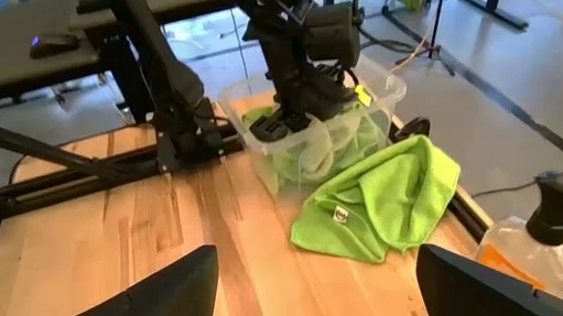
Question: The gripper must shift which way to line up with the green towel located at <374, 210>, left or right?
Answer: Right, no doubt.

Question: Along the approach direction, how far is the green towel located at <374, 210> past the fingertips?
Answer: 404mm ahead.

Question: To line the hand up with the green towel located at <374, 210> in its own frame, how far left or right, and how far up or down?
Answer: Move 117mm right and 153mm down.

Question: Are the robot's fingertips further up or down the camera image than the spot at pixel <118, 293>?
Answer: In the camera image, the robot's fingertips appear further up.

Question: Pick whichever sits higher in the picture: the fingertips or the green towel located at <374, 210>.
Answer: The green towel located at <374, 210> is higher in the picture.

